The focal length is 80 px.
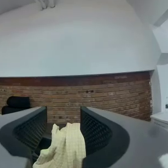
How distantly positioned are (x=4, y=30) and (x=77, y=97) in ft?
6.240

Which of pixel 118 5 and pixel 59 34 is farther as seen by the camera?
pixel 118 5

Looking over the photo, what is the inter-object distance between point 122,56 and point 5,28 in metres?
2.219

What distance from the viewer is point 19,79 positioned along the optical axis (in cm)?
107.5

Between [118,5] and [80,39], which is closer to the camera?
[80,39]

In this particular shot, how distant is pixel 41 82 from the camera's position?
3.682ft

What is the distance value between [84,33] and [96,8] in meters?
0.634

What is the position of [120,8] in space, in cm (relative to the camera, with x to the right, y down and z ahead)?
(81.0, -140.0, 121.2)

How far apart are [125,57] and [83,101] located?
0.896 m

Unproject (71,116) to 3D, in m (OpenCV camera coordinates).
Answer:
(-0.166, 0.465, 1.170)

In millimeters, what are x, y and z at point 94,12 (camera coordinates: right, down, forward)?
(252, -1230, 1140)

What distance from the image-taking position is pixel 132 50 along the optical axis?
118.3 centimetres

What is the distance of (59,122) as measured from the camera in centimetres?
114.4

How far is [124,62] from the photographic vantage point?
3.798 feet

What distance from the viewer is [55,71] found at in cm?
103.8

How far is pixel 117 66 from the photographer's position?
3.753 feet

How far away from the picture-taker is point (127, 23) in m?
1.203

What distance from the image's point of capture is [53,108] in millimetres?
1140

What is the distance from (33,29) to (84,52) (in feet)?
3.110

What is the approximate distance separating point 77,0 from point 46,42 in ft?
3.738
